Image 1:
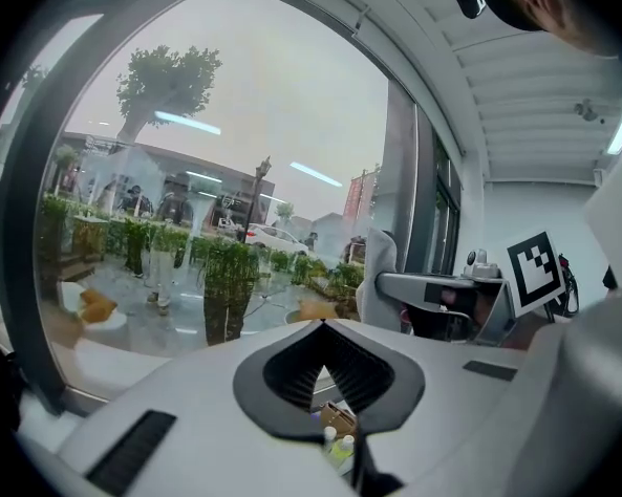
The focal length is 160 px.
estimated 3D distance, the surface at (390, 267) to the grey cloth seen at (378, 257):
2.1 cm
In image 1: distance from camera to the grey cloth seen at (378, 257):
18.8 cm
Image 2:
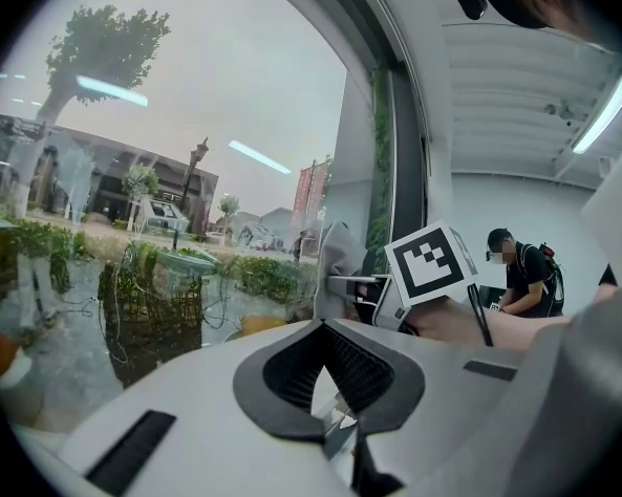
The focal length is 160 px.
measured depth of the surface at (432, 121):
101.6 cm
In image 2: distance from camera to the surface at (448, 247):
11.7 cm
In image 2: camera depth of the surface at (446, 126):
102.6 cm
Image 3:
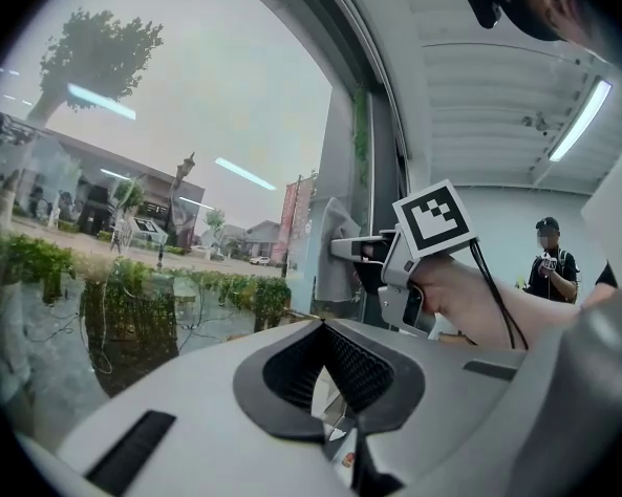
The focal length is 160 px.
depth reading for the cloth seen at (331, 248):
24.2 cm
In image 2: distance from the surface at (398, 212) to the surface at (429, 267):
58.8 cm
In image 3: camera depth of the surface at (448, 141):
130.5 cm
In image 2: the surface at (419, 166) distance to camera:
59.4 cm
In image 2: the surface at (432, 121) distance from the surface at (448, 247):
184.6 cm
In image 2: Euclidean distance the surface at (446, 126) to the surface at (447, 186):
66.3 cm
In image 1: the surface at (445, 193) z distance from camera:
102.4 cm
